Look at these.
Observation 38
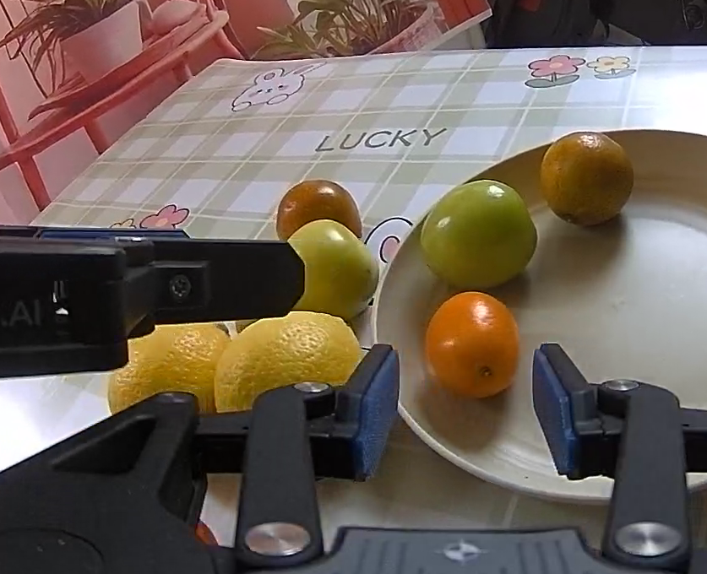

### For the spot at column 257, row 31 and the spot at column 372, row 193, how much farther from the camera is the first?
64.2 cm

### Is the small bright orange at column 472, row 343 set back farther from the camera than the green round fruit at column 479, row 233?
nope

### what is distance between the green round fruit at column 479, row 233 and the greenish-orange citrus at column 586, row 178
5.3 cm

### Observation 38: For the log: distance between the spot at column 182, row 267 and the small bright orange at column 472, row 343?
11.1 cm

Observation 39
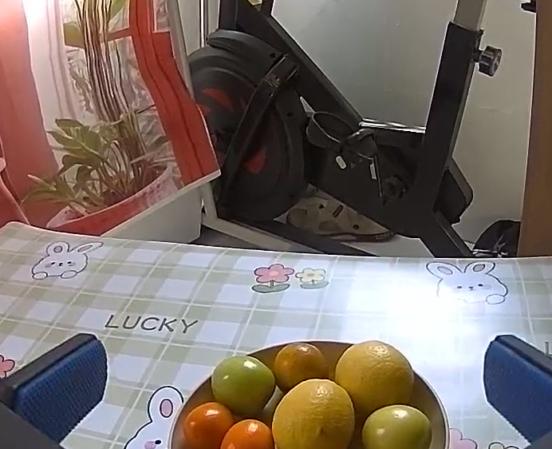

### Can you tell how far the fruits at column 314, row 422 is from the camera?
36.0 cm

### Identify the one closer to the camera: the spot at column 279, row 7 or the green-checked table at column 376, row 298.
the green-checked table at column 376, row 298

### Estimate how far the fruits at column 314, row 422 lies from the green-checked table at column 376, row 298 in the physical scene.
21.5 cm

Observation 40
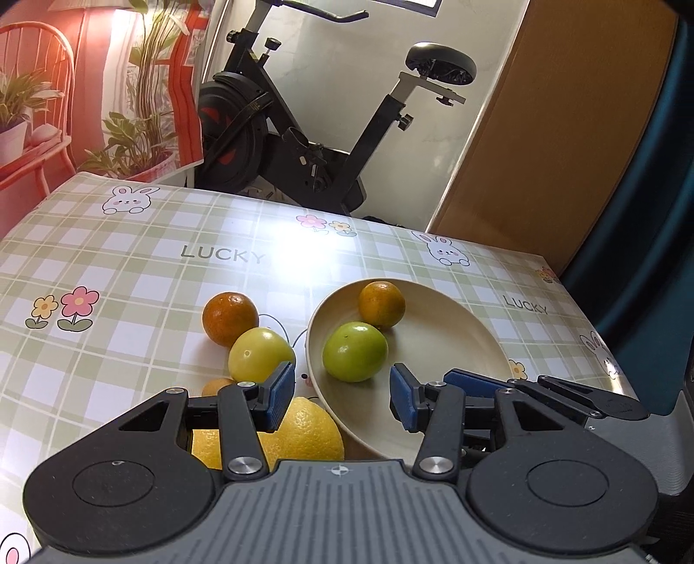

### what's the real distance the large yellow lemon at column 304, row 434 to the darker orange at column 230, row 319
10.2 cm

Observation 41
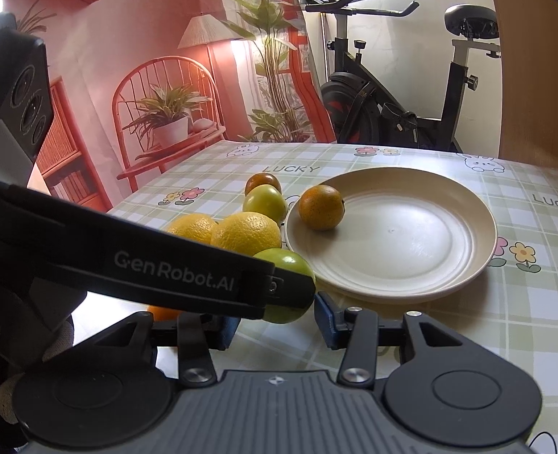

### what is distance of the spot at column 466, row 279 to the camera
14.0 cm

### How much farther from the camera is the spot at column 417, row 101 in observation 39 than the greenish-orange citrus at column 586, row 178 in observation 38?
119.3 cm

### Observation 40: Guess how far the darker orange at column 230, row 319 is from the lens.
22.0 cm

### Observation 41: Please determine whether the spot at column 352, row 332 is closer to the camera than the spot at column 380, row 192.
yep

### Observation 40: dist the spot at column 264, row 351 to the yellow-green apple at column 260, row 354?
0.3 cm

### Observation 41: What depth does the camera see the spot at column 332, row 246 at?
23.6 cm

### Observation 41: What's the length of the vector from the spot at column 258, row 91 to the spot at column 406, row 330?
112.7 cm

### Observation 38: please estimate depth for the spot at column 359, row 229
31.8 cm

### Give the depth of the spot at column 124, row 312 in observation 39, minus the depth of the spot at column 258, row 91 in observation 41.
-45.4 cm

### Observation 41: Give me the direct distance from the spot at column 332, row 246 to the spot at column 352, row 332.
16.0 cm

